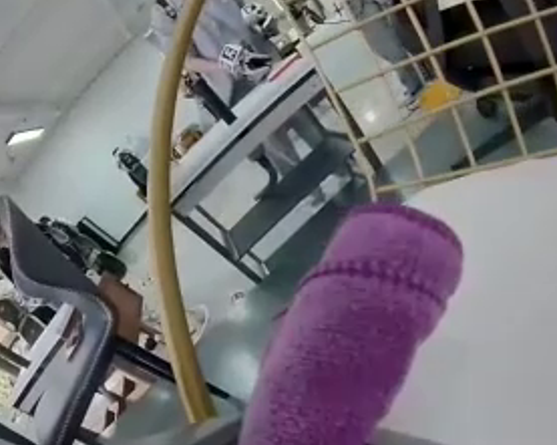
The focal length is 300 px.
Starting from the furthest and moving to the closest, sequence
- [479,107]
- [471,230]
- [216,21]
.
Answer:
[216,21], [479,107], [471,230]

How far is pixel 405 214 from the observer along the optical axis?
86 millimetres

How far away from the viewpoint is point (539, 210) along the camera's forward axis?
5.41 inches

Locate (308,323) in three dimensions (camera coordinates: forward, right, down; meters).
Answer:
(0.070, 0.007, 0.024)

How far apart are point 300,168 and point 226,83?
501 millimetres

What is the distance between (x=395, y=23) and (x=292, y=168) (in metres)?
0.811

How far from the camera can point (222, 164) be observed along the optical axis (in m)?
0.956

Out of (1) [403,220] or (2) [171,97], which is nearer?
(1) [403,220]

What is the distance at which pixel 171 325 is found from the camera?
0.140 meters

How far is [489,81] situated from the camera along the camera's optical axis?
0.487 meters

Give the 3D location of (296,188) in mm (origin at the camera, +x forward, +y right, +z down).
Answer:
(1175, 69, -132)

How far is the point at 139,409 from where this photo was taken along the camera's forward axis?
44.27 inches

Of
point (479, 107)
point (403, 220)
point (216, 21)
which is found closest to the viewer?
point (403, 220)

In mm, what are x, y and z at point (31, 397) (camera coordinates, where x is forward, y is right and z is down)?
(963, -1084, 710)

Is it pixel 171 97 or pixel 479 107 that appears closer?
pixel 171 97

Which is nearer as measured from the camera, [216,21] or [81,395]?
[81,395]

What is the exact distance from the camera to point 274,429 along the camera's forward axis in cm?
6.1

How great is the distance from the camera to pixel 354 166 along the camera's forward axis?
1.474 metres

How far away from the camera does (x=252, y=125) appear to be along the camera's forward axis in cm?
94.5

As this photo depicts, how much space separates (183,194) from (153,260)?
83.2 cm

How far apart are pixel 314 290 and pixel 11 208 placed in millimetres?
772

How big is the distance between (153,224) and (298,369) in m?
0.126

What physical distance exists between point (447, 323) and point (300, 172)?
115.6 cm
